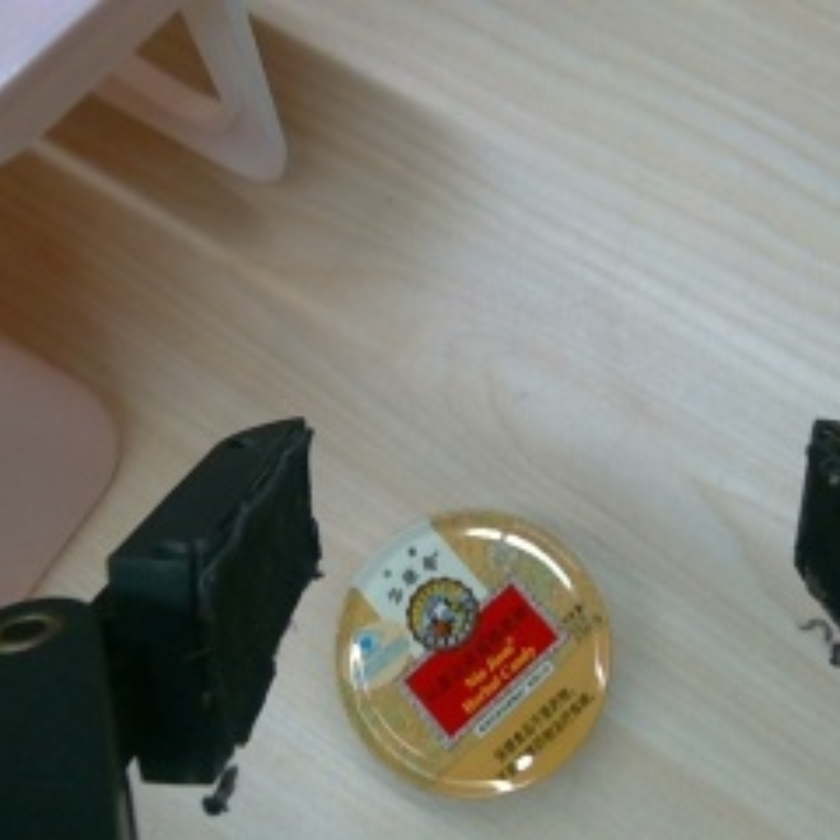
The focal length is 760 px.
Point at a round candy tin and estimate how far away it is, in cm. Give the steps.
Location: (470, 645)
Endpoints: (474, 512), (474, 796)
Size in pixels = 796 - 512 = 284 px
Physical size ≈ 6.8 cm
Depth = focal length · physical size / size in pixels = 760 · 6.8 / 284 = 18.2 cm
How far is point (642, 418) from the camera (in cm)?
22.7
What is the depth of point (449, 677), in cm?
18.8
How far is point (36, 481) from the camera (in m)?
0.22
